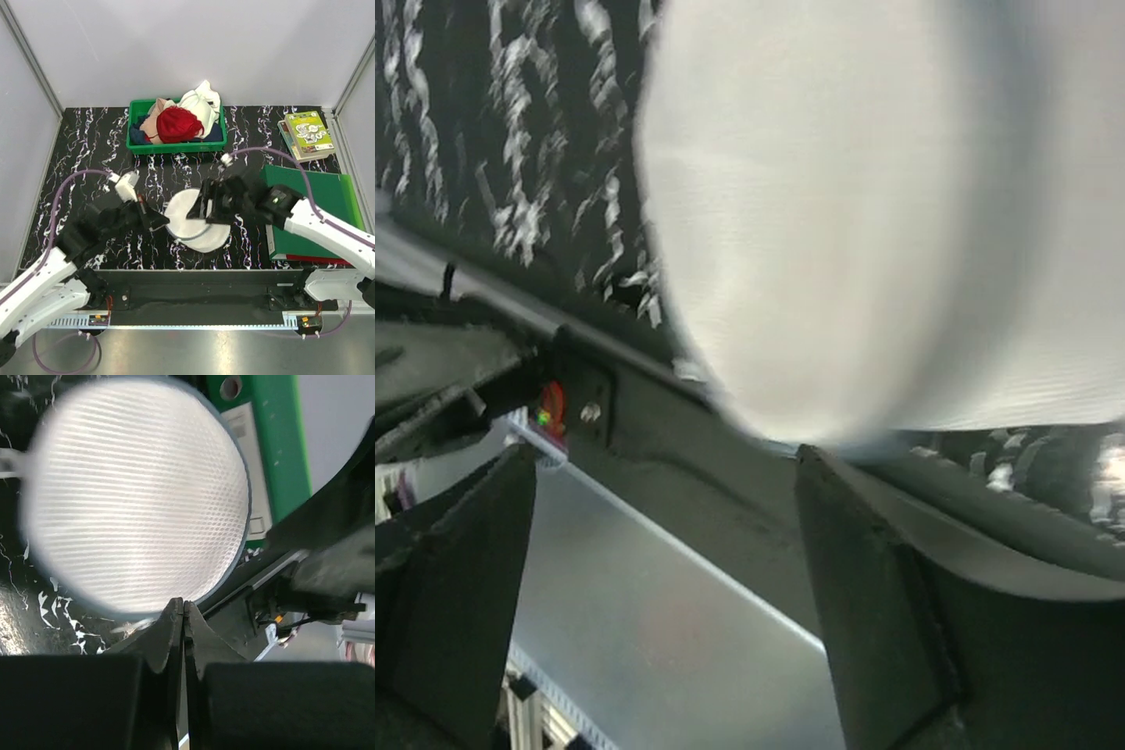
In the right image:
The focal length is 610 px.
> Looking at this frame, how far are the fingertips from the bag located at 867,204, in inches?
The gap from the gripper tips to the bag located at 867,204 is around 3.9 inches.
